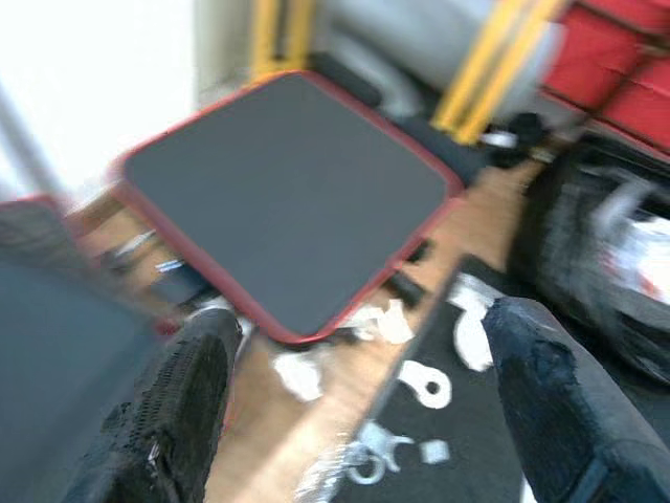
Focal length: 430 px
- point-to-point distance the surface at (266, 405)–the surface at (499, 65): 91.7 cm
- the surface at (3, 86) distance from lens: 57.9 cm
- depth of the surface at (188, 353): 7.8 cm
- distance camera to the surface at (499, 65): 100.7 cm
